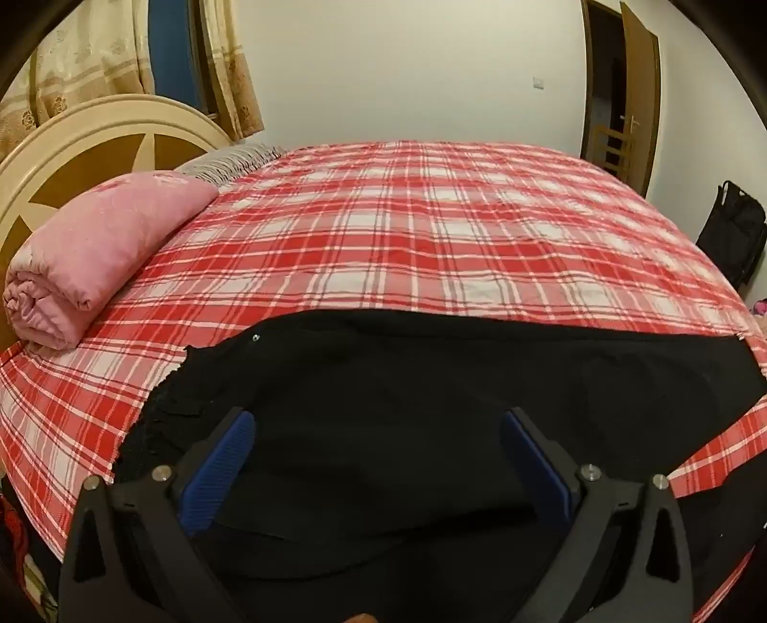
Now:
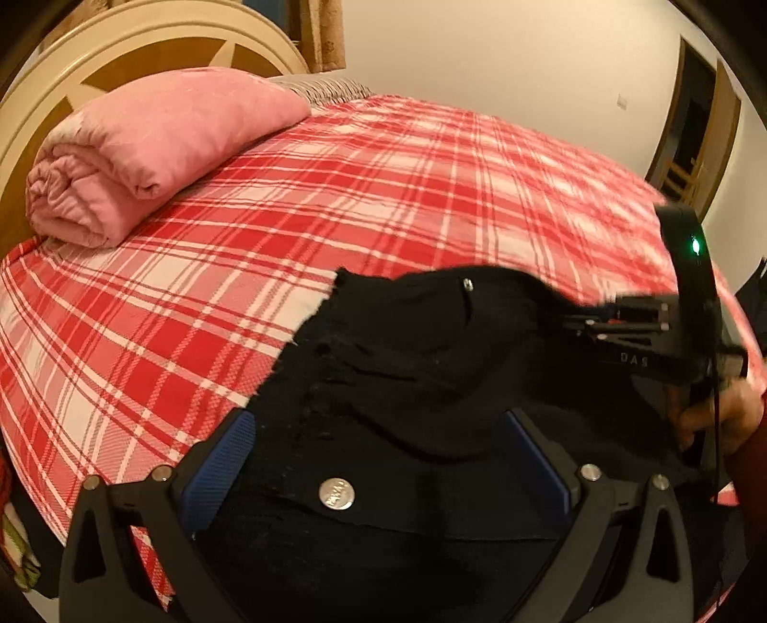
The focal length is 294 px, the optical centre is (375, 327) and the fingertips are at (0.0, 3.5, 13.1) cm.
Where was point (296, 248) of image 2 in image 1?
[173, 334]
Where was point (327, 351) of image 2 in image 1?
[157, 404]
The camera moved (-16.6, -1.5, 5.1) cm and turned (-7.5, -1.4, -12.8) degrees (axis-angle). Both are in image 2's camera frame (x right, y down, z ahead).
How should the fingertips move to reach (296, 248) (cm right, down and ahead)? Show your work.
Same point in image 1: (173, 334)
Lens distortion: too large to triangulate
Depth ≈ 26.1 cm
Right of the camera ≈ -7.3 cm
Down from the camera ≈ -7.3 cm
Offset = (right, down, depth) − fingertips = (-7.3, -7.3, 26.1) − (0.0, 3.5, 13.1) = (-7.3, -10.8, 13.0) cm
Between the fingers? no
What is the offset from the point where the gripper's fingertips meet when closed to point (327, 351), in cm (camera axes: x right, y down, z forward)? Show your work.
Same point in image 1: (157, 404)
Lens distortion: too large to triangulate
Depth ≈ 15.5 cm
Right of the camera = (x − centre x) × depth / focal length = (327 − 375) × 15.5 / 294 = -2.5 cm
Down from the camera = (y − centre y) × depth / focal length = (351 − 327) × 15.5 / 294 = 1.3 cm
Offset = (right, down, depth) − fingertips = (-2.5, 1.3, 15.5) − (0.0, 3.5, 13.1) = (-2.5, -2.2, 2.4) cm
Between the fingers? no
